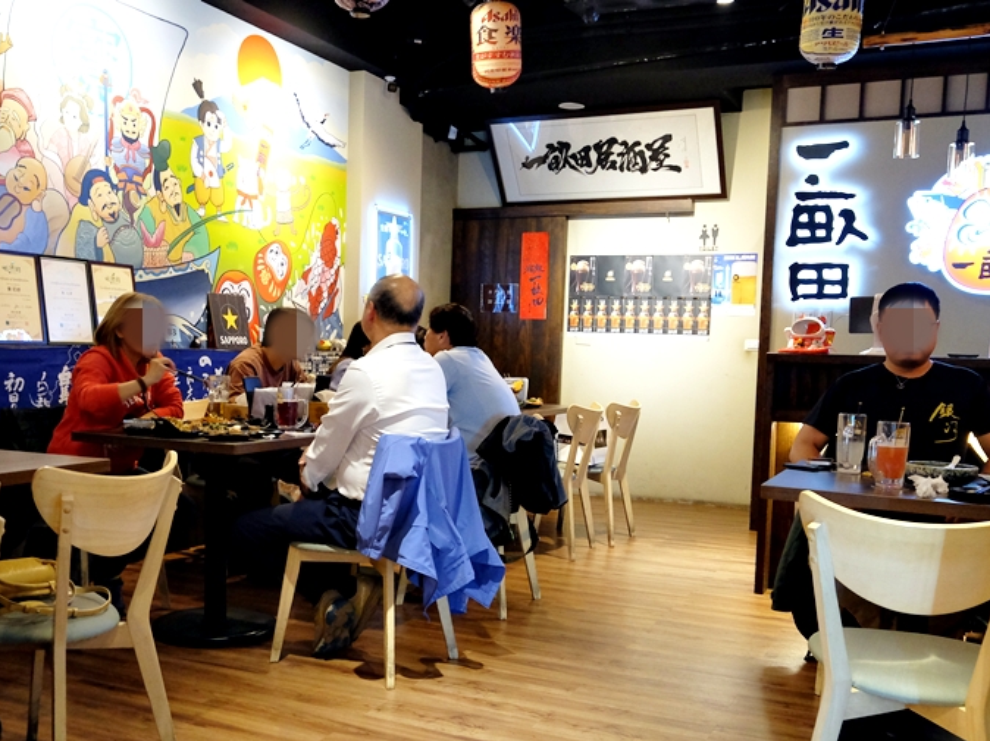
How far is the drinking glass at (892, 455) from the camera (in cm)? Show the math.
Edge pixels: (892, 420), (882, 488)
Real size ≈ 17.4 cm
Size in the image = √((892 − 882)² + (488 − 420)²) = 69 px
Focal length ≈ 990 px
Distance = focal length × real size / size in the image = 990 × 17.4 / 69 = 249.7 cm
